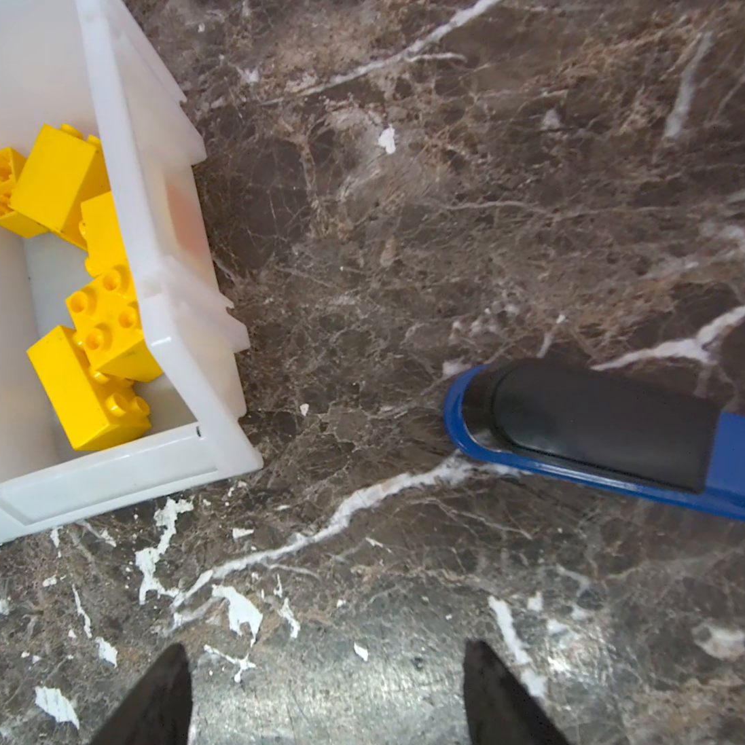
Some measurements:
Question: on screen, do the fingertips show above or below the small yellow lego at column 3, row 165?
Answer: below

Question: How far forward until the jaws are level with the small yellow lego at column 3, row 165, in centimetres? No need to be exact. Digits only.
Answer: 19

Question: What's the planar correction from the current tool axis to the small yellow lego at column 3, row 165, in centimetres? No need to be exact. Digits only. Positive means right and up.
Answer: [-15, 9]

